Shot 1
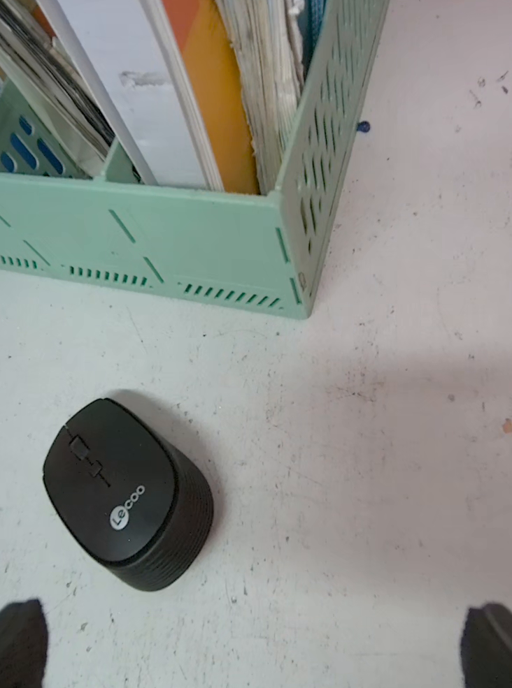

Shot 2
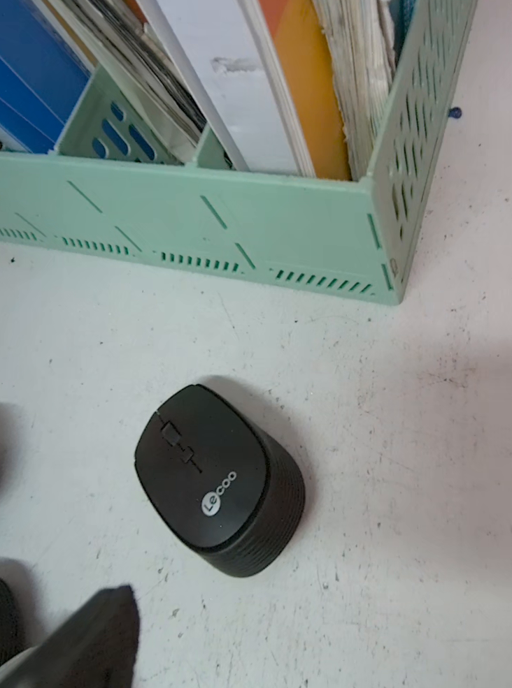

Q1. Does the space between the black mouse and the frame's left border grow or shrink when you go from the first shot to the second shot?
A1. grow

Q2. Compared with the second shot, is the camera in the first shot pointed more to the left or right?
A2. right

